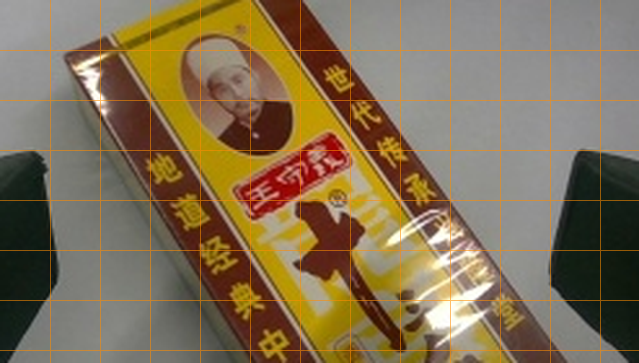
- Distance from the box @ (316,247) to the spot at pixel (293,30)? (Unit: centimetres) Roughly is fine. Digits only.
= 5
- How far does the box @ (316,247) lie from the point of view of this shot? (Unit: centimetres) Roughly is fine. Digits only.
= 12
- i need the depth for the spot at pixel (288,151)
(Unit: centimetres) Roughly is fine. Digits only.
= 13
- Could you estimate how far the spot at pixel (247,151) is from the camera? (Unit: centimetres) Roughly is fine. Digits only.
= 12
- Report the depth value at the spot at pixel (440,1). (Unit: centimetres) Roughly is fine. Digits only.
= 19
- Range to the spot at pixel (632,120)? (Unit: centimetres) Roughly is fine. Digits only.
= 19
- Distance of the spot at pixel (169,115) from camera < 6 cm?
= no
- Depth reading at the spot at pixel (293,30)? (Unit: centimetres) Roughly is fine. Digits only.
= 14
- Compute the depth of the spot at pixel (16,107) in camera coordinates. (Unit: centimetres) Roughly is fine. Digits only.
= 14
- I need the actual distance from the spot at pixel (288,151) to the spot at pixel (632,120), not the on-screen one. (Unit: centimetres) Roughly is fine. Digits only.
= 13
